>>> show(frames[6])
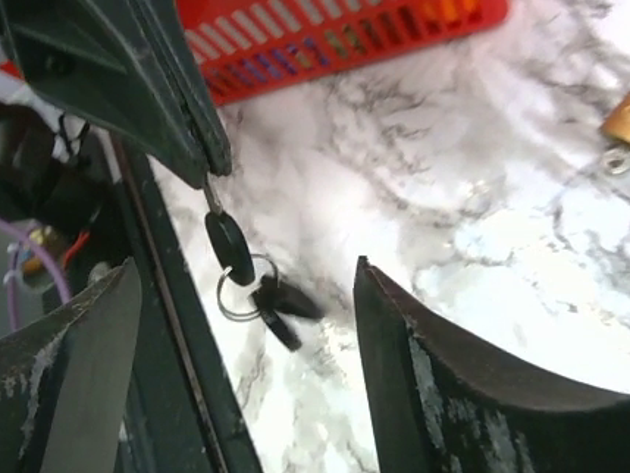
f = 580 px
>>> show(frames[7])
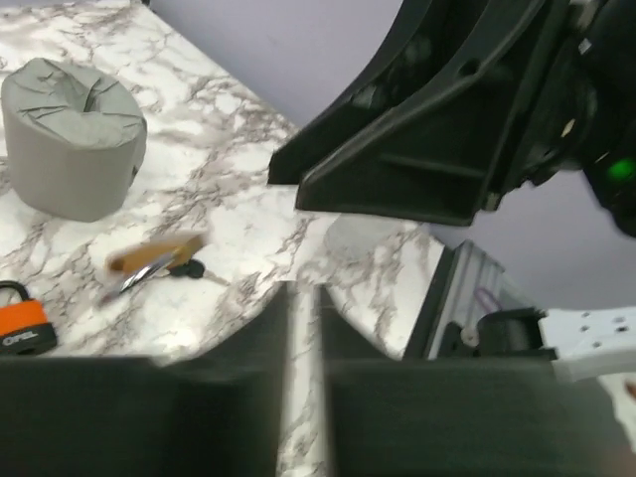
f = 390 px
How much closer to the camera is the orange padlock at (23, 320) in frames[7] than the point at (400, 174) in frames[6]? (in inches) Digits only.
4.2
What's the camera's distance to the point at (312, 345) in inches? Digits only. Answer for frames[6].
15.6
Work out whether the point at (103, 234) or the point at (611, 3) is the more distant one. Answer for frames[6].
point at (103, 234)
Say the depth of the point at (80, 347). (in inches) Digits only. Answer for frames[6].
3.9
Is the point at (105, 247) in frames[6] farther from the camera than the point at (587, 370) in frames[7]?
yes
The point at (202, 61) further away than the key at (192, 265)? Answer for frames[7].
yes
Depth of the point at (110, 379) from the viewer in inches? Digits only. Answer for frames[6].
4.7
